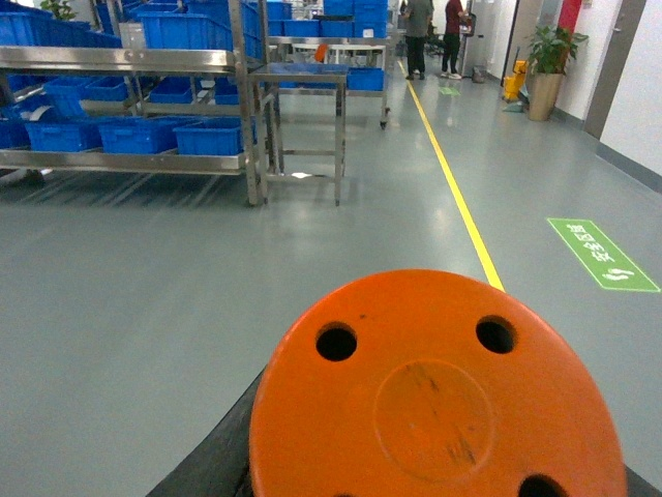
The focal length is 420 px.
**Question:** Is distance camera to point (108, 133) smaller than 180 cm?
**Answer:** nope

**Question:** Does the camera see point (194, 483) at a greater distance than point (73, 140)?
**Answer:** nope

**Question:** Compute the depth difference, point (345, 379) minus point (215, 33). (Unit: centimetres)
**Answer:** approximately -208.6 cm

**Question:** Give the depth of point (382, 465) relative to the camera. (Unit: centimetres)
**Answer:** approximately 6.9 cm

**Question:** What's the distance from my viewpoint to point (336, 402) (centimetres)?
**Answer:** approximately 7.6 cm

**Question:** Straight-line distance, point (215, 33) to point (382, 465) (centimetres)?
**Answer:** approximately 250.5 cm

